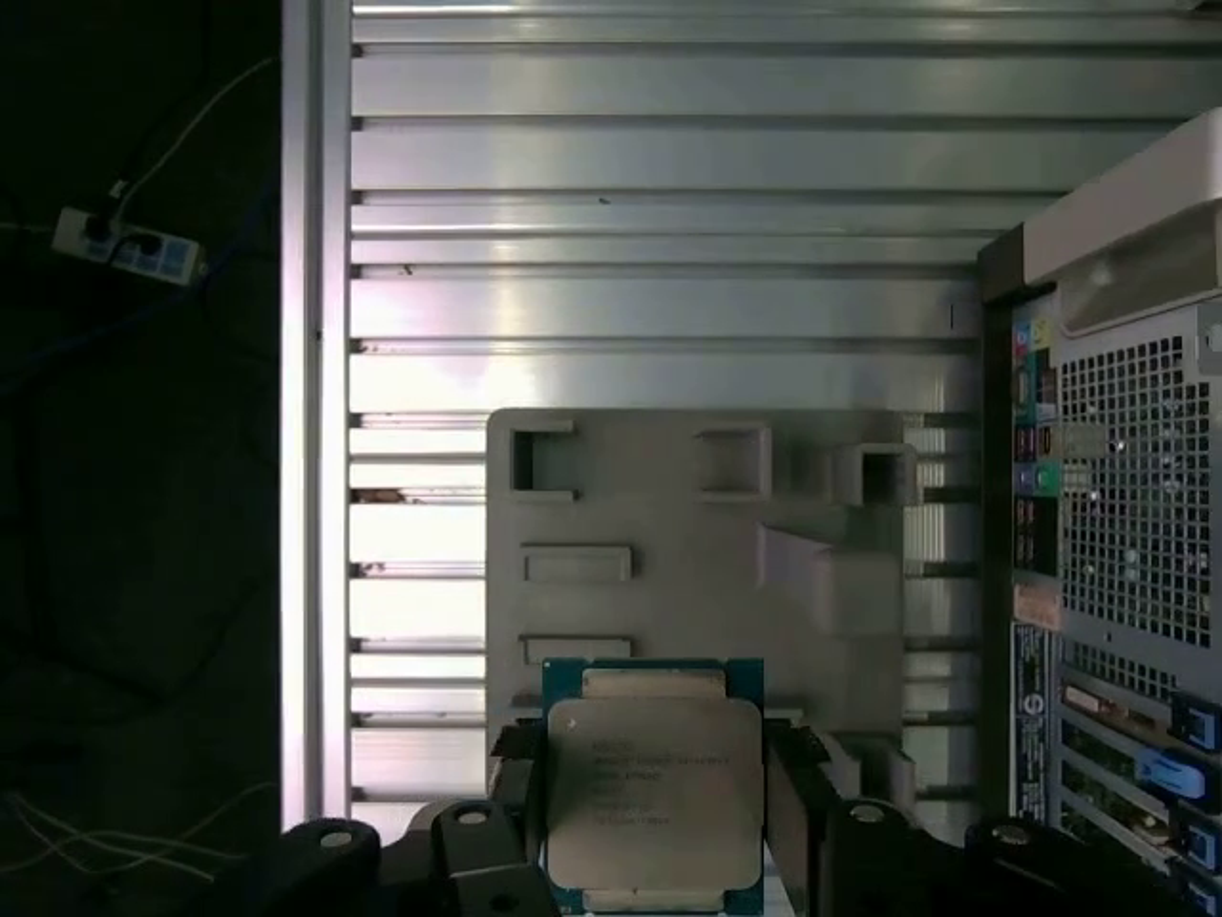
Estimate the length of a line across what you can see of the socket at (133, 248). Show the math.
Real size ≈ 24.0 cm
Edges: (55, 228), (201, 267)
Apparent size = √((201 − 55)² + (267 − 228)²) = 151 px
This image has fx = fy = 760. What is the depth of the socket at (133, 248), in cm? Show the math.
Distance from the camera = focal length × real size / apparent size = 760 × 24.0 / 151 = 120.8 cm
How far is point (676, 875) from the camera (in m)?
0.144
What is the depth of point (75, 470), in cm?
118.4
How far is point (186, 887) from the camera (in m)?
1.206
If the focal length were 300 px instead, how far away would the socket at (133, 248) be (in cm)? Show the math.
Distance from the camera = focal length × real size / apparent size = 300 × 24.0 / 151 = 47.7 cm
